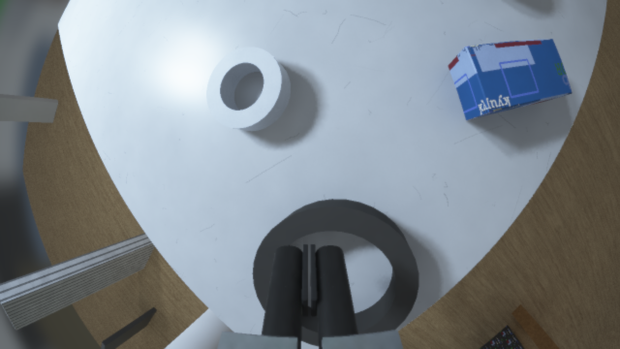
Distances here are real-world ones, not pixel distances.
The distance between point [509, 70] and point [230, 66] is 6.7 inches.
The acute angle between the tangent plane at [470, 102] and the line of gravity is 0 degrees.
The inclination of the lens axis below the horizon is 77 degrees.
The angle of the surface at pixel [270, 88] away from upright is 90 degrees.
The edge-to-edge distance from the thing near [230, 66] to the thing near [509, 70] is 4.2 inches.
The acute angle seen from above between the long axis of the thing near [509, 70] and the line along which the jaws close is 15 degrees.
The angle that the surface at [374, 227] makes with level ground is 0 degrees.
